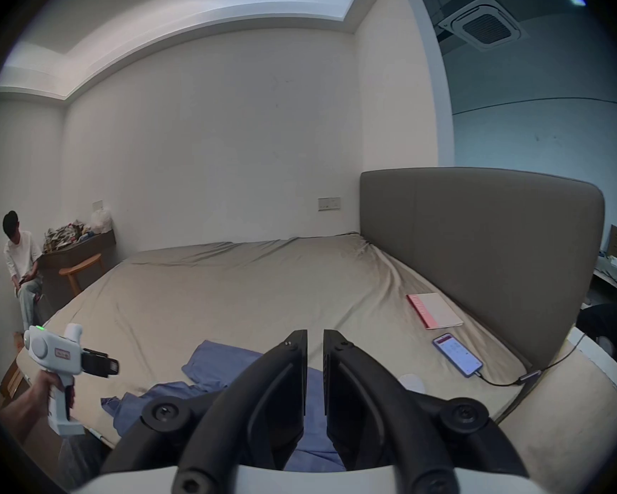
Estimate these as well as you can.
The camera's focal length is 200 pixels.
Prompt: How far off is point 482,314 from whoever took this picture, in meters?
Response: 0.47 meters

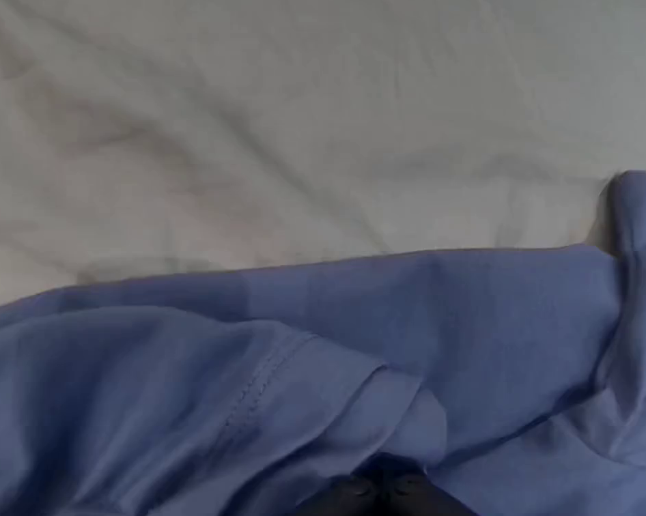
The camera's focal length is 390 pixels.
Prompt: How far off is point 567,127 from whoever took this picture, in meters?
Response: 0.18 meters

